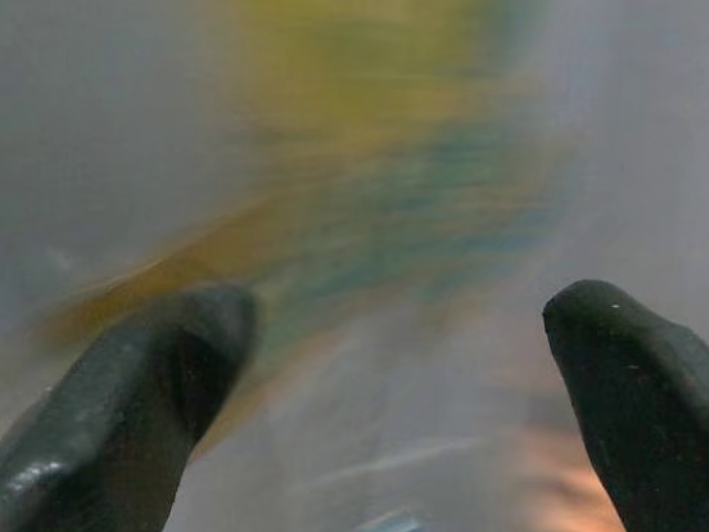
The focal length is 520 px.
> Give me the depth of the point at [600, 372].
0.084 meters
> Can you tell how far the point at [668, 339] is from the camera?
0.073 meters
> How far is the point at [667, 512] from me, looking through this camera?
0.069 meters
